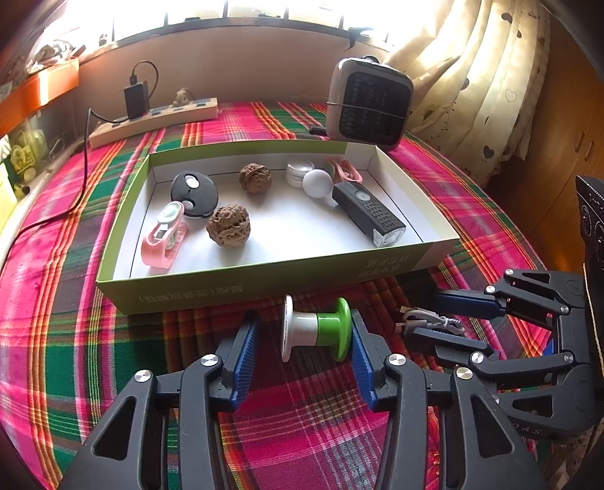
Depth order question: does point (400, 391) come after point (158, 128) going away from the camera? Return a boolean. False
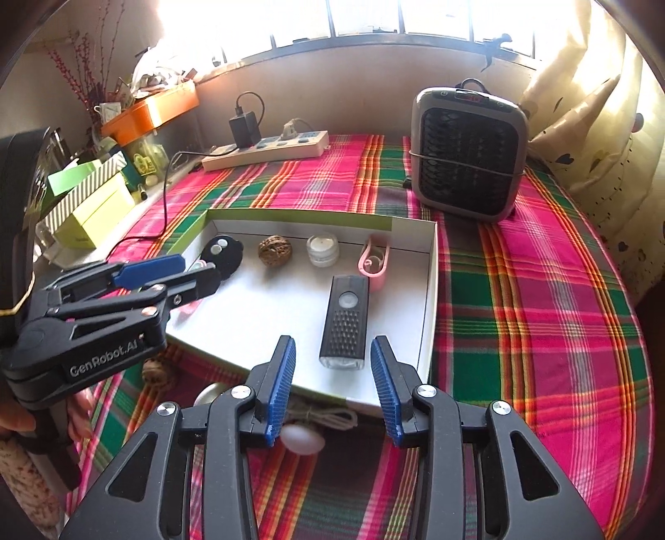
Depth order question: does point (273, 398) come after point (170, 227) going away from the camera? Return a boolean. False
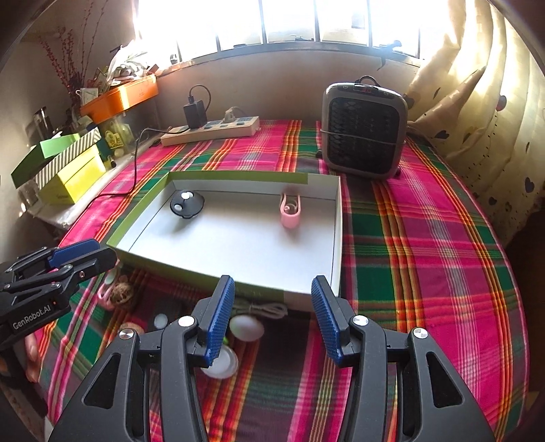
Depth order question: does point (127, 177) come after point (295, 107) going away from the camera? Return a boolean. False
